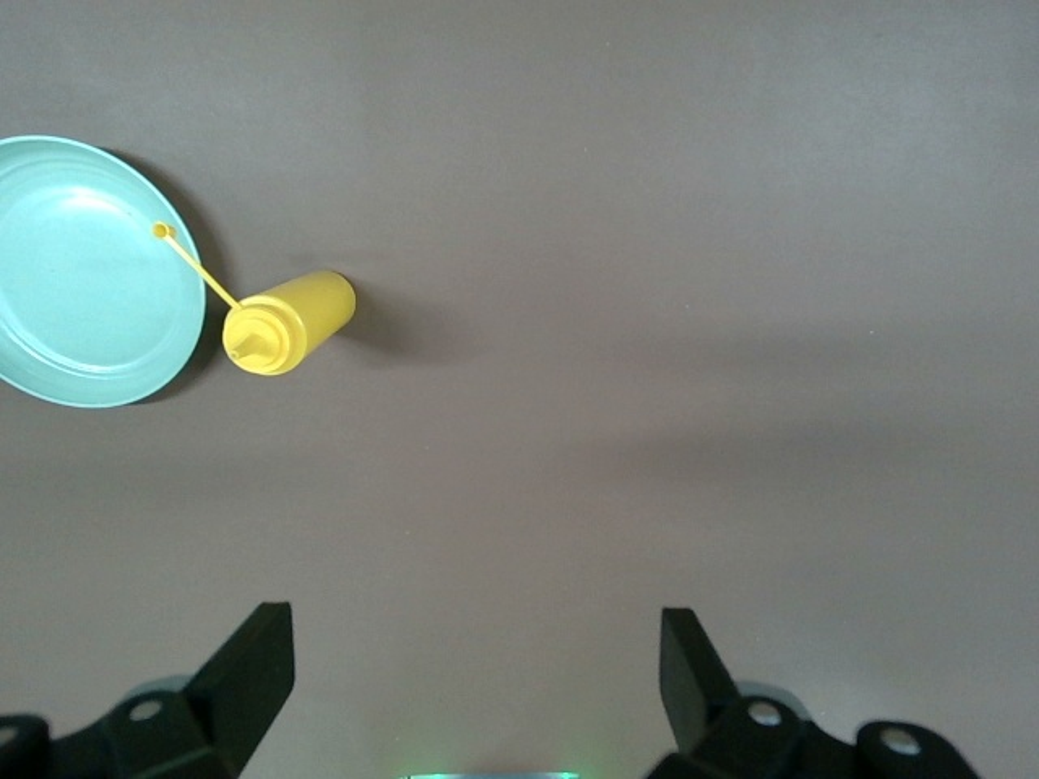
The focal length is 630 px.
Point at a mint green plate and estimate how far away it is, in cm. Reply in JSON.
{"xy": [103, 309], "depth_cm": 48.6}
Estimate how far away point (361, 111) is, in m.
0.454
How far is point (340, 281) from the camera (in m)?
0.470
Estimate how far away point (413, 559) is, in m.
0.564
